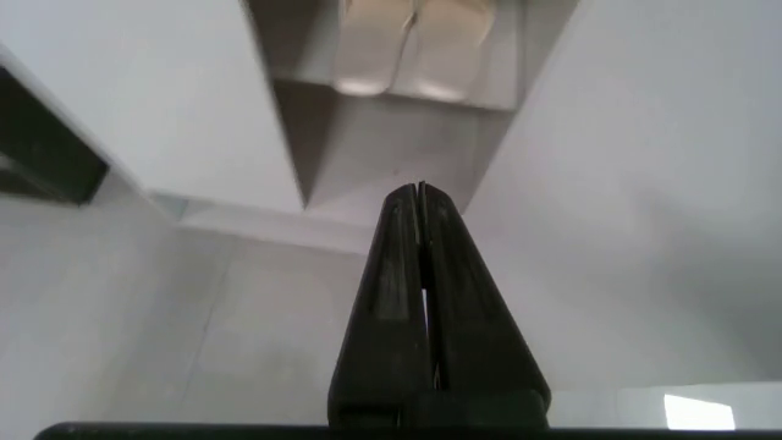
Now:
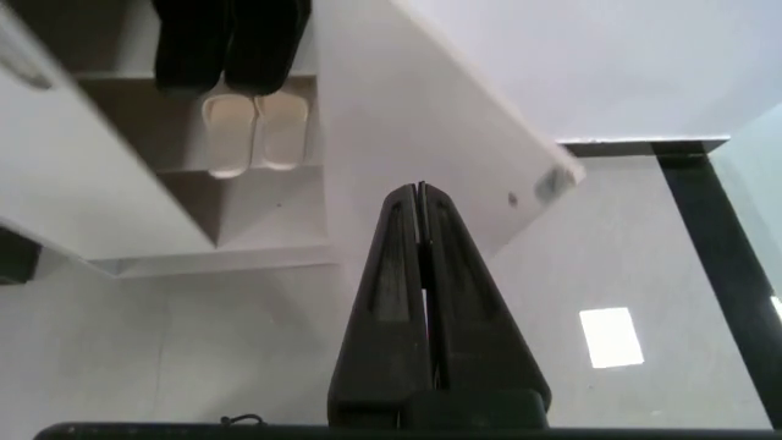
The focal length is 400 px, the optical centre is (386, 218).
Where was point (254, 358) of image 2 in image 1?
[321, 367]
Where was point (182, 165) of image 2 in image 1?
[297, 69]
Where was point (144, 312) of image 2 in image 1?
[200, 272]
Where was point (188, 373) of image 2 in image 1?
[234, 364]
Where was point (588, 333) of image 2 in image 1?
out of view
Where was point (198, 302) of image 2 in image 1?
[266, 275]
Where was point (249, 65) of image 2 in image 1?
out of view
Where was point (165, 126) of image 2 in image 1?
[284, 22]
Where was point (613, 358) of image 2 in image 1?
out of view
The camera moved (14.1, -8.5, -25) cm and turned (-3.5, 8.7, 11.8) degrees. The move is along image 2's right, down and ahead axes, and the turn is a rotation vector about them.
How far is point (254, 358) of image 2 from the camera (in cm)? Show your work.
In image 1: (321, 367)
Lens distortion: small
Corrected for the turn = (321, 367) rotated by (3.5, -8.7, -11.8) degrees = (289, 360)
Parallax in x = 289 − 254 = 35 px
Pixels from centre = 289 − 386 = -97 px
Depth = (focal length × move right − pixels from centre × move ahead) / parallax = (400 × 14.1 − (-97) × (-25)) / 35 = (5640 − 2425) / 35 = 3215 / 35 = 91.9 cm
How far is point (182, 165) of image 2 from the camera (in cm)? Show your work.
In image 1: (297, 69)
Lens distortion: small
Corrected for the turn = (297, 69) rotated by (3.5, -8.7, -11.8) degrees = (194, 61)
Parallax in y = 61 − 165 = -104 px
Pixels from centre = 61 − 218 = -157 px
Depth = (focal length × move down − pixels from centre × move ahead) / parallax = (400 × (-8.5) − (-157) × (-25)) / (-104) = (-3400 − 3925) / (-104) = -7325 / (-104) = 70.4 cm
